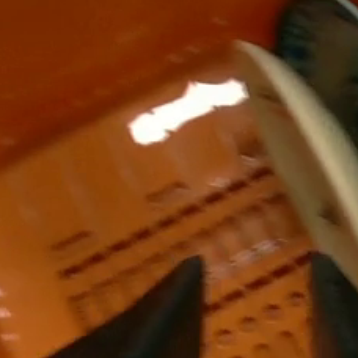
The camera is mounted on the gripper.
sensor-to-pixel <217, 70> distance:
383 mm
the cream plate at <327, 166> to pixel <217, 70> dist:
178 mm
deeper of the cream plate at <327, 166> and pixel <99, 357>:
The cream plate at <327, 166>
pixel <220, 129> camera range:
376 mm
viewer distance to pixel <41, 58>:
336 mm
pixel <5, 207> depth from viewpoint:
390 mm
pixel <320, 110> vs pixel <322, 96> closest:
Pixel <320, 110>
